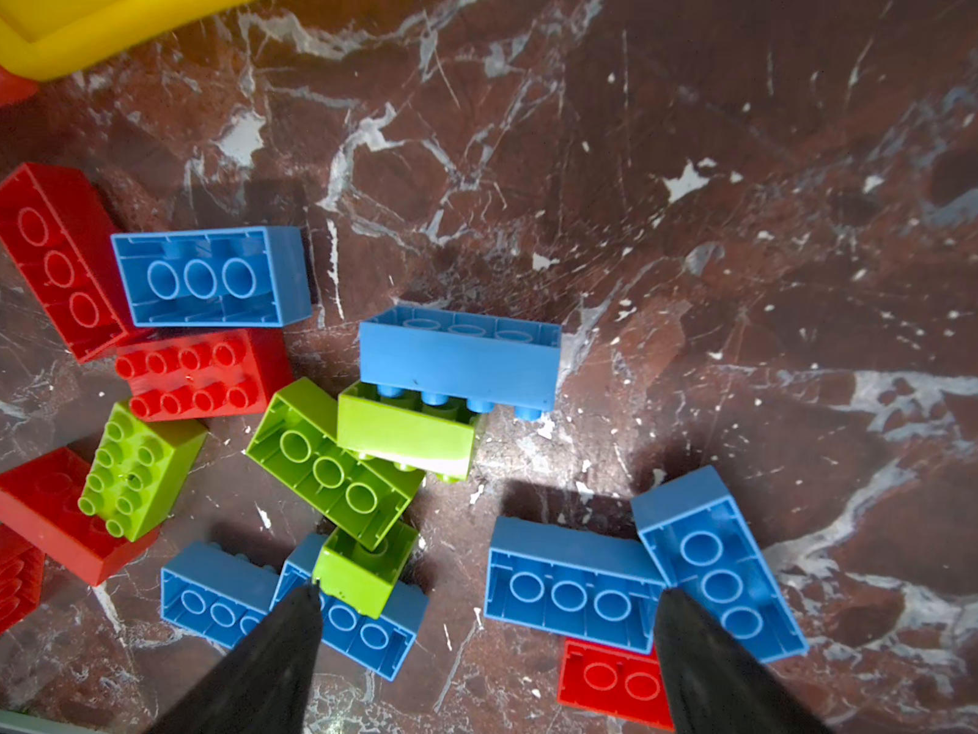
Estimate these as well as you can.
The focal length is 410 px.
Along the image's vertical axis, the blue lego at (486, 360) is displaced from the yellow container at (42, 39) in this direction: down.
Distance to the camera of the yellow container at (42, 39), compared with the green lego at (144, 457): closer.
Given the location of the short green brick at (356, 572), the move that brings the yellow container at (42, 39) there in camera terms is 7.8 cm to the right, 16.5 cm down and 4.3 cm forward.
